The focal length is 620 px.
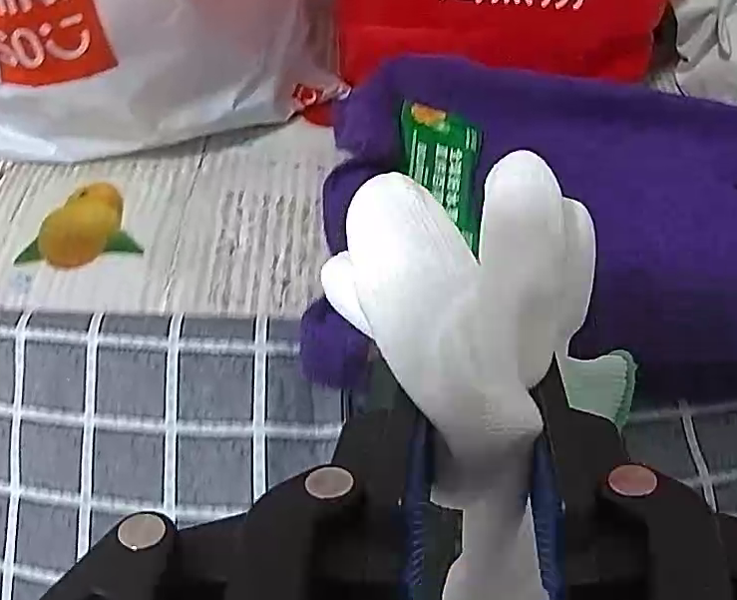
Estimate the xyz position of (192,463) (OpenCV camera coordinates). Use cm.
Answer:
(-8.2, 7.6, 26.7)

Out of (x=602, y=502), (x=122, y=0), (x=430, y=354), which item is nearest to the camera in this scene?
(x=602, y=502)

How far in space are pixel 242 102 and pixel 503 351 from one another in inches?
12.01

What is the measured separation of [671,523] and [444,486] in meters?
0.05

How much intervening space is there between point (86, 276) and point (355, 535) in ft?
0.98

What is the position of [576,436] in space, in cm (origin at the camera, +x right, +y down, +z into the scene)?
(3.1, 2.2, 9.0)

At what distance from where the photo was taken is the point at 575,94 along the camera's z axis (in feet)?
1.23

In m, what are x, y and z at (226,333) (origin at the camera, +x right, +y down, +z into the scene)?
(-0.069, 0.017, 0.292)

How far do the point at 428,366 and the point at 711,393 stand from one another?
0.807 ft

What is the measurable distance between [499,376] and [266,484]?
0.623ft

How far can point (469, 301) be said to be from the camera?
0.320 feet

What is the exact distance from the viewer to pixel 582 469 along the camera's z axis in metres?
0.08

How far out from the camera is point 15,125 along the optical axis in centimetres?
33.9

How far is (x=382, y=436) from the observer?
0.09 meters

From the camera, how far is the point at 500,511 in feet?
0.37

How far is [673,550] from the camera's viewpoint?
0.06m

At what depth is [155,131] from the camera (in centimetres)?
34.3

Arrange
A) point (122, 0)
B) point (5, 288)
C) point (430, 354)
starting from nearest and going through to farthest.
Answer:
point (430, 354)
point (122, 0)
point (5, 288)

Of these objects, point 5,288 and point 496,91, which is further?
point 496,91

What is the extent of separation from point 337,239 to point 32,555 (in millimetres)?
220

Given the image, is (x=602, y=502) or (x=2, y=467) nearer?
(x=602, y=502)

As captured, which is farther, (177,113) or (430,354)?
(177,113)

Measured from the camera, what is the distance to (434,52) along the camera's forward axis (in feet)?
1.27
